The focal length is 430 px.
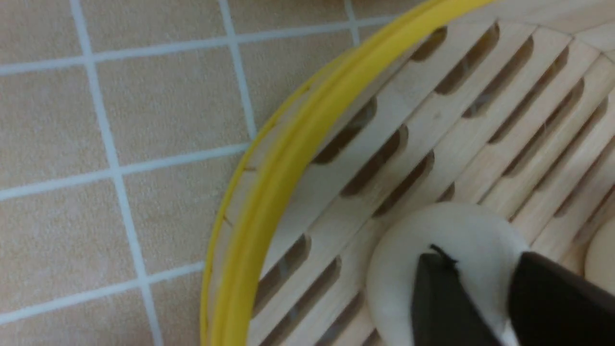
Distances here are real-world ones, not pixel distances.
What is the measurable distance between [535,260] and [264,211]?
6.8 cm

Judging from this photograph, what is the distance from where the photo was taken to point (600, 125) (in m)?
0.176

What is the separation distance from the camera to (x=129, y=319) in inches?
5.97

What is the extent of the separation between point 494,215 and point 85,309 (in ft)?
0.447

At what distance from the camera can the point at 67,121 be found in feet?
0.480

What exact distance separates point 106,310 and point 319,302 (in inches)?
2.89

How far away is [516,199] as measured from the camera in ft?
0.542

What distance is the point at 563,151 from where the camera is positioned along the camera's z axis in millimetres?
172

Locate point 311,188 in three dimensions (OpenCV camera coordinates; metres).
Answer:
(0.001, 0.003, 0.140)

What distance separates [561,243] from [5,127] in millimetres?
204

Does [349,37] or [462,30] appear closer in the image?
[462,30]

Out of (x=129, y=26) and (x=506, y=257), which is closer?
(x=506, y=257)

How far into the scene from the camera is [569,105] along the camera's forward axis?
0.174 meters

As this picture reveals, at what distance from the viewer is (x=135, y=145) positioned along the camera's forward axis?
5.99 inches

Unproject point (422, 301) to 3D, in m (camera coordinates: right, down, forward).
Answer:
(0.025, 0.028, 0.097)

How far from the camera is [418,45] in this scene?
0.153 metres

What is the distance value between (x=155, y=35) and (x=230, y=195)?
6.3cm

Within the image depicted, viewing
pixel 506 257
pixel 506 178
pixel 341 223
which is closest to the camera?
pixel 506 257

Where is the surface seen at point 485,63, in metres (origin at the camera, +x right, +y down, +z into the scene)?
(0.064, -0.042, 0.159)

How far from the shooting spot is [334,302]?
14.4cm

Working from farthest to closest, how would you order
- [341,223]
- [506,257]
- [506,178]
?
[506,178] → [341,223] → [506,257]

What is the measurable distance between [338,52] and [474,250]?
0.309 feet

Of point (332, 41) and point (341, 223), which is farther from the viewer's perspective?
point (332, 41)
